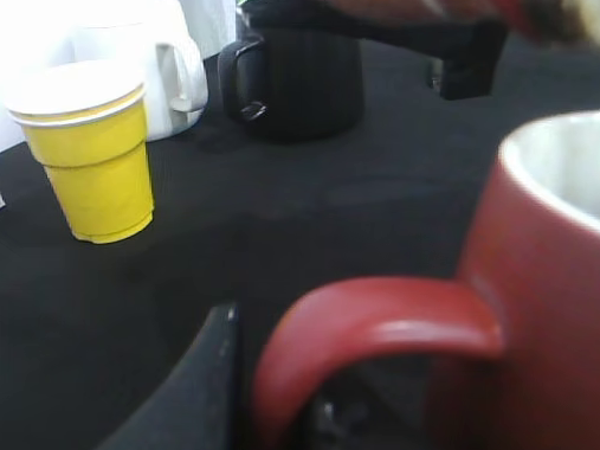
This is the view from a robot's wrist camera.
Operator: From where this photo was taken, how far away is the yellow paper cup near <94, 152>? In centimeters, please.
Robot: 29
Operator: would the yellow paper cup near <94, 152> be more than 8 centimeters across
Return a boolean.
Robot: false
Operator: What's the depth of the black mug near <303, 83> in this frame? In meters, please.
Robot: 0.38
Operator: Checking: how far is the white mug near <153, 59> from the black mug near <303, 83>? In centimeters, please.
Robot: 11
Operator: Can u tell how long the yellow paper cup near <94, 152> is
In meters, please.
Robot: 0.10
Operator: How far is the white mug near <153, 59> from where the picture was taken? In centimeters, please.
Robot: 41
